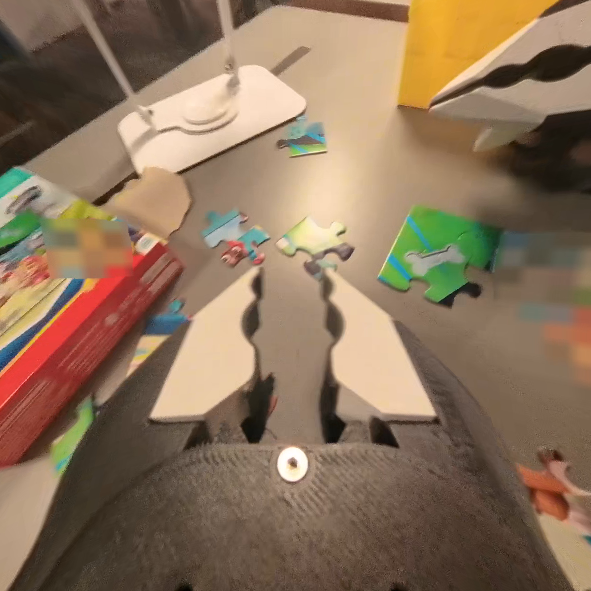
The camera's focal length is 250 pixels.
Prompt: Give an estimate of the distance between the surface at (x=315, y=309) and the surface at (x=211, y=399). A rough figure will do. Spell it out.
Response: fourteen centimetres

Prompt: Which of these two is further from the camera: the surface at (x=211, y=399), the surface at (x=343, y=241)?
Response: the surface at (x=343, y=241)

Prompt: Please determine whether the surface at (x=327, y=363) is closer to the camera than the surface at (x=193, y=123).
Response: yes

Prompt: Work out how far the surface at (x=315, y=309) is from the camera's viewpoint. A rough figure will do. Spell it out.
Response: twenty centimetres

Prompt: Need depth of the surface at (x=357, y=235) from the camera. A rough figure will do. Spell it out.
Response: twenty-three centimetres

